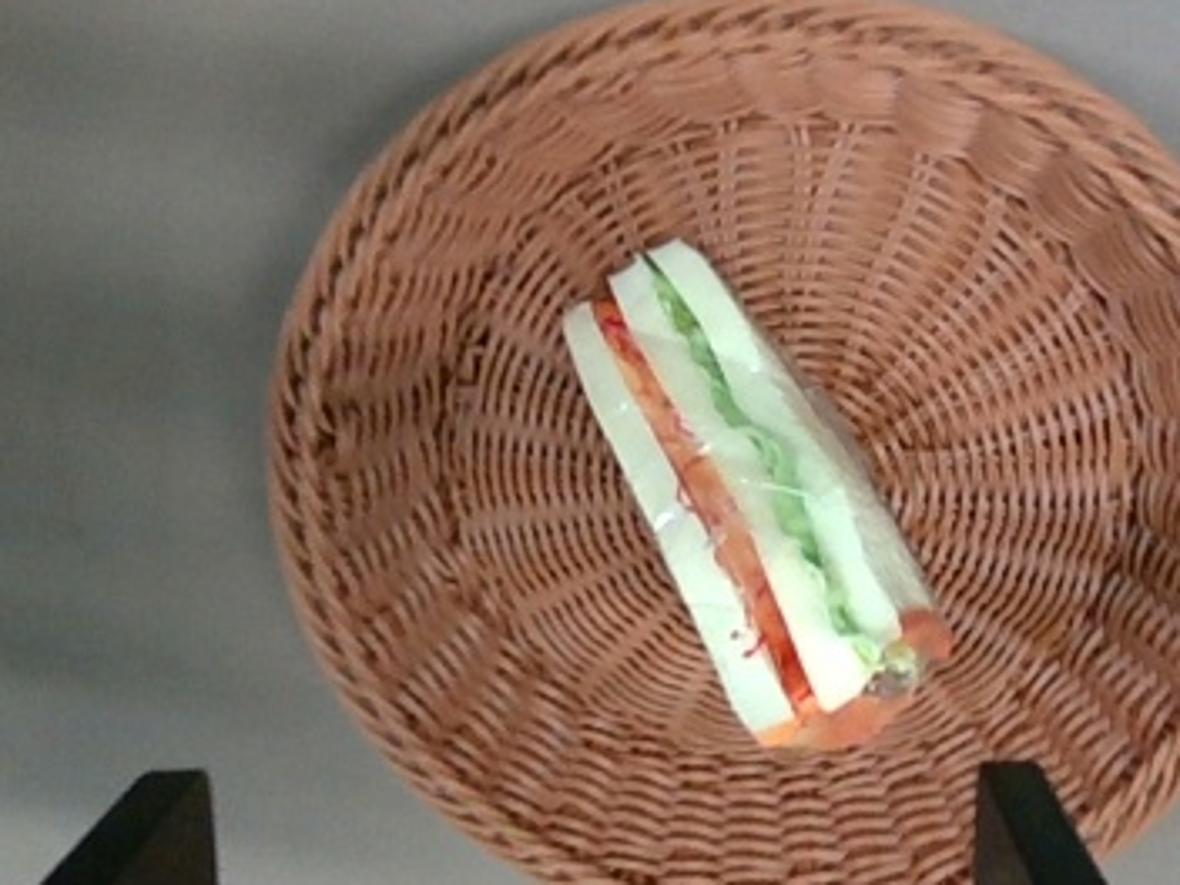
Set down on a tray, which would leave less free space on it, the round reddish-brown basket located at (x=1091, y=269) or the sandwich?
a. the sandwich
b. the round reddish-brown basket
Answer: b
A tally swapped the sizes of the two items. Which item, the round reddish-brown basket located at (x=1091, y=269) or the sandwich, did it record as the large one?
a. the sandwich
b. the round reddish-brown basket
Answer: a
